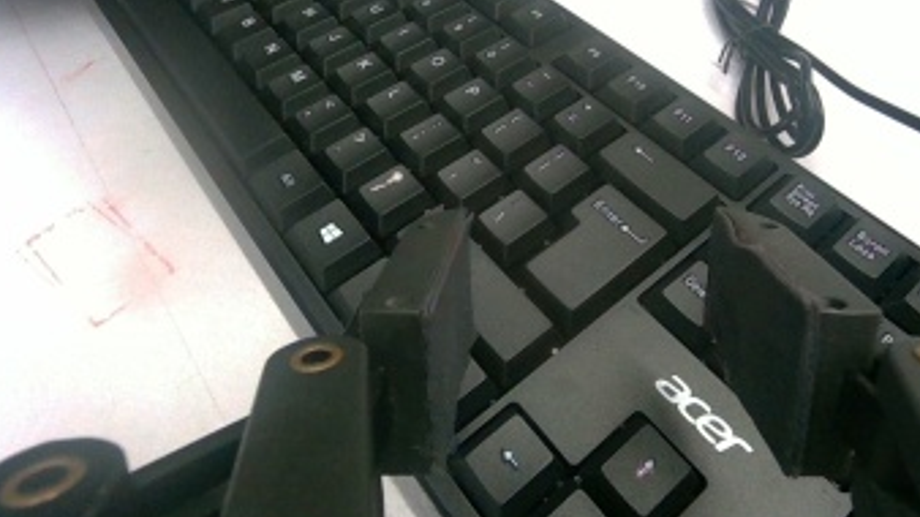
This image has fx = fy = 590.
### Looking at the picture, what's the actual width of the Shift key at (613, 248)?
approximately 2.0 cm

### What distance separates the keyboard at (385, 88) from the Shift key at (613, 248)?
approximately 9.2 cm

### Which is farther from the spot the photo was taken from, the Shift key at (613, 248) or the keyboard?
the keyboard

